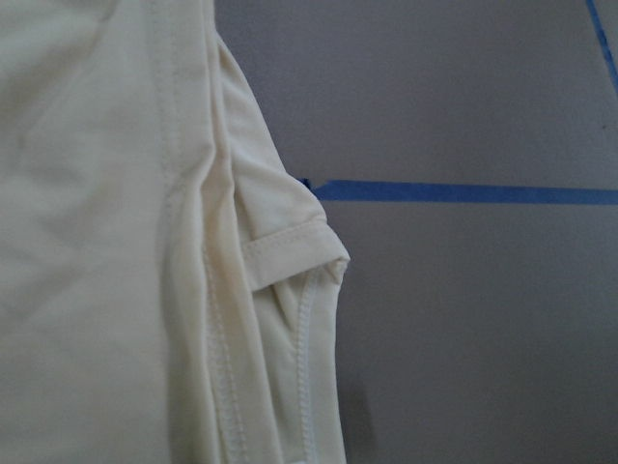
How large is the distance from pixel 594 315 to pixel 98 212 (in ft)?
0.84

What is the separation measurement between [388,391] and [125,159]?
0.449 feet

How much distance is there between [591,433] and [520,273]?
0.09 metres

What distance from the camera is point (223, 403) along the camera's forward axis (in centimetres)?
14.9

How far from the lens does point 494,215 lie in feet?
0.79

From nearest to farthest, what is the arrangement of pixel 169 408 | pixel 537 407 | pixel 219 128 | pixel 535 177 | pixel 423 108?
pixel 169 408 → pixel 219 128 → pixel 537 407 → pixel 423 108 → pixel 535 177

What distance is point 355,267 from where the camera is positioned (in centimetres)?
19.5

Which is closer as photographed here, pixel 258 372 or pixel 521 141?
pixel 258 372

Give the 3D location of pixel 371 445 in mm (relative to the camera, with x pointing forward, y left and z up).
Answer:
(175, -24, -84)

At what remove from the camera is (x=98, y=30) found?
166 mm

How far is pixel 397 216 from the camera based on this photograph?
0.21 m

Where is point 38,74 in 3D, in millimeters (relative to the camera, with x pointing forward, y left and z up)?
(155, 95, 54)

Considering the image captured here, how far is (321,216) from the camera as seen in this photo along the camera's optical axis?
0.596 feet

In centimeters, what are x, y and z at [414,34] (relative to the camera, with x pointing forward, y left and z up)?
(25.4, -6.0, 11.2)

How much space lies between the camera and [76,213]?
14.8 centimetres

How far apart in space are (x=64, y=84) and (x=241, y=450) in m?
0.14

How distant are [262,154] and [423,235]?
8.8 centimetres

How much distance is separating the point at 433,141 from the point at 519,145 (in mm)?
65

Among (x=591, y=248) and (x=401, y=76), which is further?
(x=591, y=248)

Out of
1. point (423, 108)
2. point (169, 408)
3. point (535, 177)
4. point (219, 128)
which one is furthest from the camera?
point (535, 177)

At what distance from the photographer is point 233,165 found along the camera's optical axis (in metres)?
0.17

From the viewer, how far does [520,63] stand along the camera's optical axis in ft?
0.95

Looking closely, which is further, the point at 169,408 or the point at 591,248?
the point at 591,248
